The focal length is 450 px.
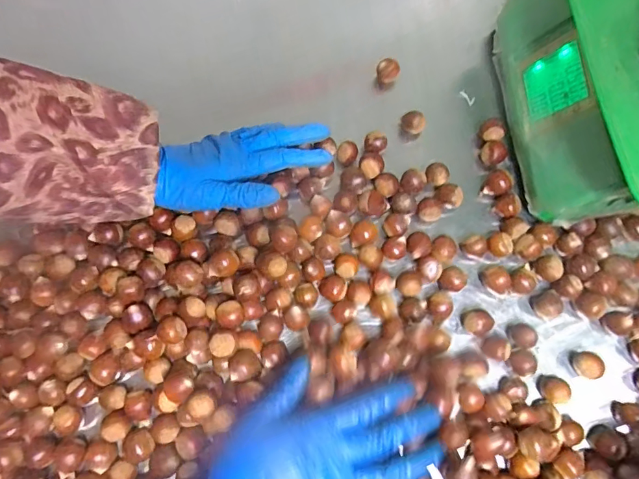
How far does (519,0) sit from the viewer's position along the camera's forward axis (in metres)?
0.42

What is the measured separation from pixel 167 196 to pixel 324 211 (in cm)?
13.1

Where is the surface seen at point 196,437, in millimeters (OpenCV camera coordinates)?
(-94, 150, 345)

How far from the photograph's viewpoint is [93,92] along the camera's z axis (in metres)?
0.33

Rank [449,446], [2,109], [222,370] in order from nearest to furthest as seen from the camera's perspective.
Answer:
1. [2,109]
2. [449,446]
3. [222,370]

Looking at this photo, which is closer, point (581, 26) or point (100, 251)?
point (581, 26)

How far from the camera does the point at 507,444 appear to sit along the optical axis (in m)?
0.35

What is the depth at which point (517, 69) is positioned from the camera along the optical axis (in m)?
0.42

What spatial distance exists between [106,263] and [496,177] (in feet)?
1.13

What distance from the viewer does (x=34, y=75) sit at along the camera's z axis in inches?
11.96

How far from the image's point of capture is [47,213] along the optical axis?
0.32 m

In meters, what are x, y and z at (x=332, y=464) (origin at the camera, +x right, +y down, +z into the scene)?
(0.008, 0.148, 0.299)

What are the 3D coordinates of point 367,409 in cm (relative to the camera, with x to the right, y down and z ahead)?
(3.4, 11.9, 31.8)

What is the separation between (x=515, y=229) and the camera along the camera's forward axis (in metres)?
0.39

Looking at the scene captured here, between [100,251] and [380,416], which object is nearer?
[380,416]

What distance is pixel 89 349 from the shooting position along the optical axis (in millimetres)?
360

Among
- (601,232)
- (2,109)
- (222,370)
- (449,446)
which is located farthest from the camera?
(601,232)

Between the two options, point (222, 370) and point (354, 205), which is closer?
point (222, 370)

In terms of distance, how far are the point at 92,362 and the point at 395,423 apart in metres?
0.24

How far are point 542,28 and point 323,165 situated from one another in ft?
0.75

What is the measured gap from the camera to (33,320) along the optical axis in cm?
36.4

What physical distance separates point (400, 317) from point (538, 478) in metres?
0.15

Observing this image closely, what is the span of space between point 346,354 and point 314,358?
0.02 m
